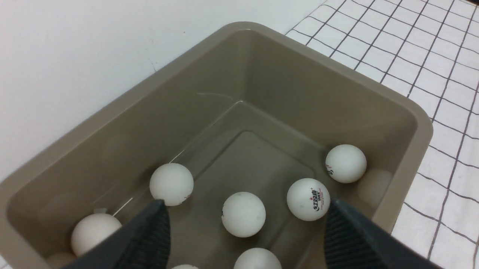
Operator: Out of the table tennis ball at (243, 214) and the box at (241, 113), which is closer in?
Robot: The table tennis ball is closest.
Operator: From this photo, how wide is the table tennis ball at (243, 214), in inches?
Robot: I'd estimate 1.5 inches.
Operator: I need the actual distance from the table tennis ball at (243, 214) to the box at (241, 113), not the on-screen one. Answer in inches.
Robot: About 6.0 inches, straight-line.
